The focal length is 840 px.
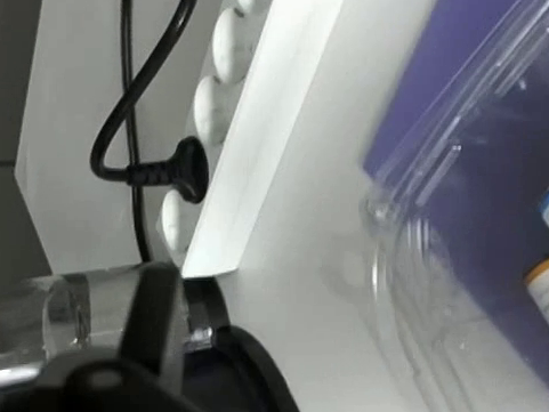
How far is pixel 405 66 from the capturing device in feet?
1.264

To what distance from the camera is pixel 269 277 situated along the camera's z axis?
19.96 inches

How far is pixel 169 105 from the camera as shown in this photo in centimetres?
59.9

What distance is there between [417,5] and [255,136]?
0.125m

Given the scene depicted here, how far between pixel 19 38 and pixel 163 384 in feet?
4.526

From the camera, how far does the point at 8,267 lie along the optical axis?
1.541 meters

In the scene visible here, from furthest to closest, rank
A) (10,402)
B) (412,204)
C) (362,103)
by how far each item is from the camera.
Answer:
(362,103) → (412,204) → (10,402)

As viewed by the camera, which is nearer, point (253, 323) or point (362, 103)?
point (362, 103)

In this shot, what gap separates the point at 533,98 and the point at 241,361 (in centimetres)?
27.2

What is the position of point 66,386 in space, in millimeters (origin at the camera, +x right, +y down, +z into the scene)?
(-28, 25, 113)

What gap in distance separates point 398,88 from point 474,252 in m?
0.085

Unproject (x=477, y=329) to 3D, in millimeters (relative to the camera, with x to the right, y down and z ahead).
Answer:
(87, 53, 363)

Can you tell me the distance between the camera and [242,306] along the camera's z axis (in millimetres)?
540

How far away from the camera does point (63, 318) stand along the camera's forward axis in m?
0.534

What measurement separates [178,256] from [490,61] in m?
0.254

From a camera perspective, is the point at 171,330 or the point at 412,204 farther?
the point at 412,204

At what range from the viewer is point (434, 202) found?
37.9cm

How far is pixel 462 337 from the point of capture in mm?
372

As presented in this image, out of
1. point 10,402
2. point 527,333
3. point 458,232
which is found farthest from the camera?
point 458,232

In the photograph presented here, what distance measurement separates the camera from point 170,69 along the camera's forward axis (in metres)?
0.592

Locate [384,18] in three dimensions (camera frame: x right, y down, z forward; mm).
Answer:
(51, -88, 396)

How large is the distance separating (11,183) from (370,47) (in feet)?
3.931

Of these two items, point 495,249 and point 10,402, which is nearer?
point 10,402
